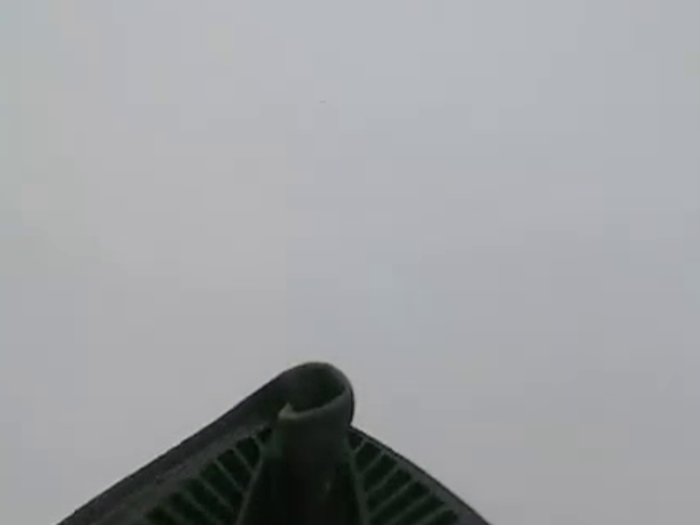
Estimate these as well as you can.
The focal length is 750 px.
In camera coordinates, point <676, 187> has a depth of 15 inches.
Point <386, 297> is at a depth of 15 inches.
Measured point to point, point <386, 297> and point <300, 57> are 5 inches apart.
The range from the camera to point <667, 307> is 15 inches.
Point <219, 20> sits 15 inches from the camera.
A straight line from point <510, 424> to point <219, 20> would be 10 inches long.
